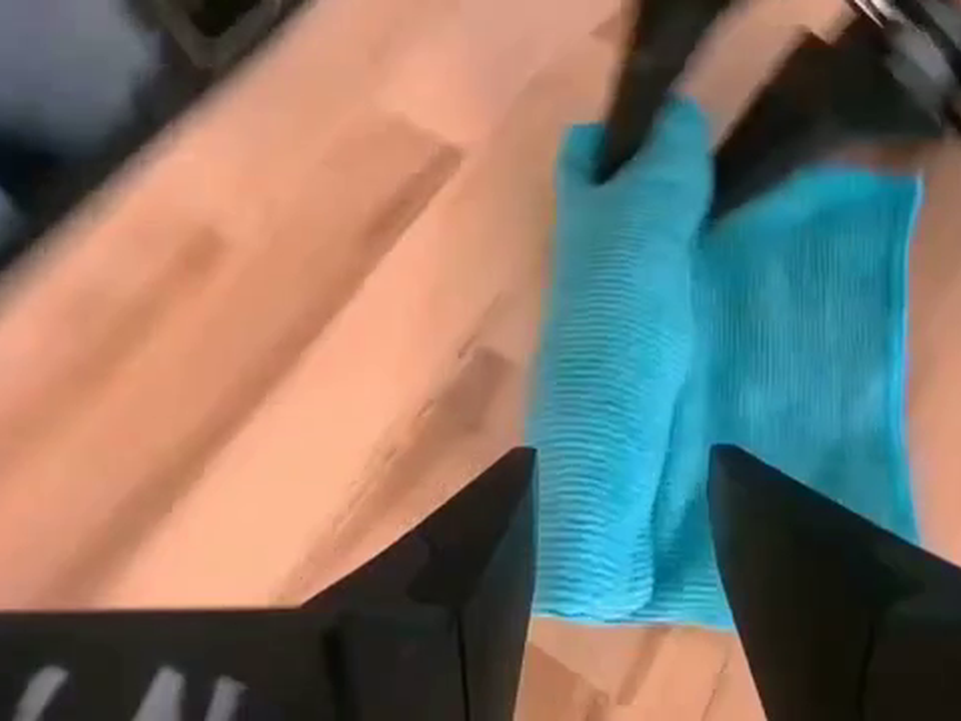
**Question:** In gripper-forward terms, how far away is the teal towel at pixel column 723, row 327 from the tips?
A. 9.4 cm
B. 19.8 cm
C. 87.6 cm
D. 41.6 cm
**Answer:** A

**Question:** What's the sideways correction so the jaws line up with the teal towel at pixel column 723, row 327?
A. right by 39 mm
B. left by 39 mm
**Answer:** A

